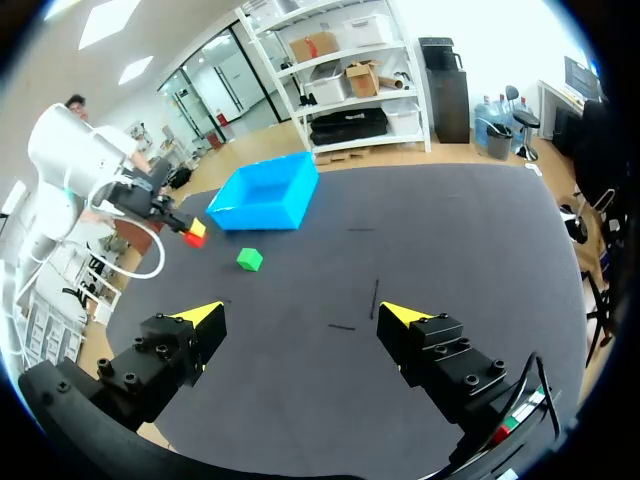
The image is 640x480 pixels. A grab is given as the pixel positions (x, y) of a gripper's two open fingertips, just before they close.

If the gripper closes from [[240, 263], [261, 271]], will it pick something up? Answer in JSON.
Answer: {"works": true}

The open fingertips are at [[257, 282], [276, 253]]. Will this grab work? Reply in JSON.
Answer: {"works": false, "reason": "misses"}

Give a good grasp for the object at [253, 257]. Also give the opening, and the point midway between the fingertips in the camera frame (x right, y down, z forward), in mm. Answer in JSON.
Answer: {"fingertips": [[248, 279], [258, 247]], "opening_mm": 71, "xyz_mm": [-103, 55, 382]}

